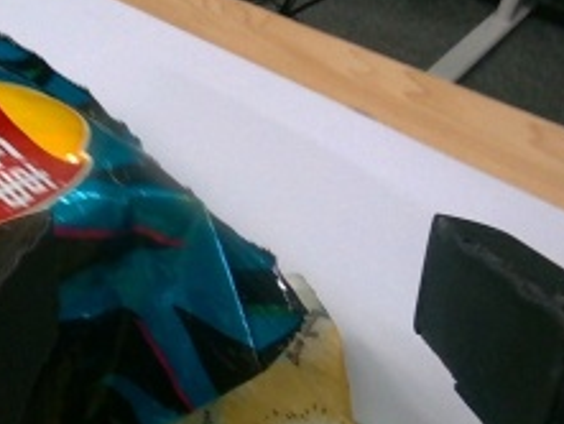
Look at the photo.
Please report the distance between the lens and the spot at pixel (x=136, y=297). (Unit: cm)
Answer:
13.3 centimetres
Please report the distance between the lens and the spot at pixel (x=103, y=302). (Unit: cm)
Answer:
13.1 centimetres
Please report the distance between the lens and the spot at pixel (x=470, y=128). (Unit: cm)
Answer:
34.8 centimetres
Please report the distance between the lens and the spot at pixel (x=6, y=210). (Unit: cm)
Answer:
11.0 centimetres
